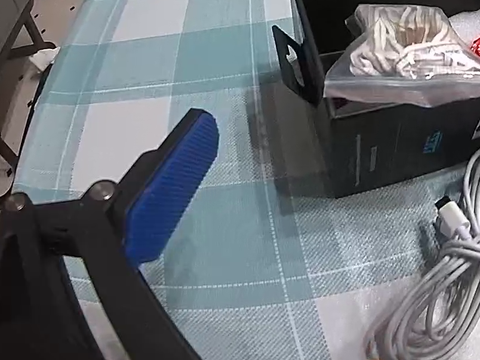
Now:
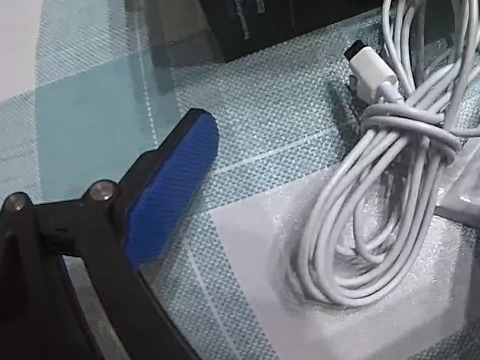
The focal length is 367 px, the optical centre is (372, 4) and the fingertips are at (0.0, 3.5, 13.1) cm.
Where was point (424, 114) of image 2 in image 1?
out of view
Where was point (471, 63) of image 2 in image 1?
out of view
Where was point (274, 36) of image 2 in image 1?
[375, 183]
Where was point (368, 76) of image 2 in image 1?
[450, 221]
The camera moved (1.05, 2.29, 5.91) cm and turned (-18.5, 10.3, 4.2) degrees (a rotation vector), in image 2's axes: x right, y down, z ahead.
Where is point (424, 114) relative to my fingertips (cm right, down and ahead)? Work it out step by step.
In image 1: out of view, so can't triangulate
Depth by eye ≈ 10.2 cm
Right of the camera ≈ 1.5 cm
Down from the camera ≈ 3.2 cm
Offset = (right, down, depth) - fingertips = (1.5, 3.2, 10.2) - (0.0, 3.5, 13.1) = (1.5, -0.3, -2.9) cm
Would the fingertips close on that exact spot? maybe
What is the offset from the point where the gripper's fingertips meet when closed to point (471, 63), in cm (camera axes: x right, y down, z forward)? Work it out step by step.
In image 1: out of view, so can't triangulate
Depth by eye ≈ 11.3 cm
Right of the camera ≈ 3.2 cm
Down from the camera ≈ 1.9 cm
Offset = (right, down, depth) - fingertips = (3.2, 1.9, 11.3) - (0.0, 3.5, 13.1) = (3.2, -1.6, -1.8) cm
Would the fingertips close on that exact spot? no
